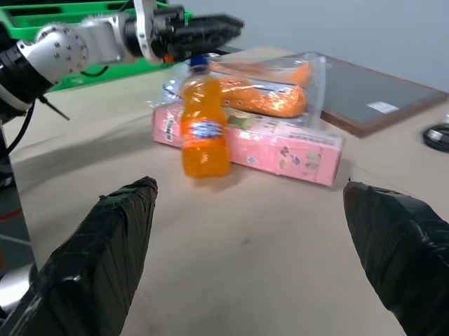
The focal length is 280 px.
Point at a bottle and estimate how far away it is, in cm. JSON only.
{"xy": [203, 118], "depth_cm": 33.3}
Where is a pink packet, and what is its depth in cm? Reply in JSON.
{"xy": [270, 145], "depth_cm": 34.8}
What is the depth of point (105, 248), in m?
0.061
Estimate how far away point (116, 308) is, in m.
0.066
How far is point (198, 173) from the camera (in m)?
0.341
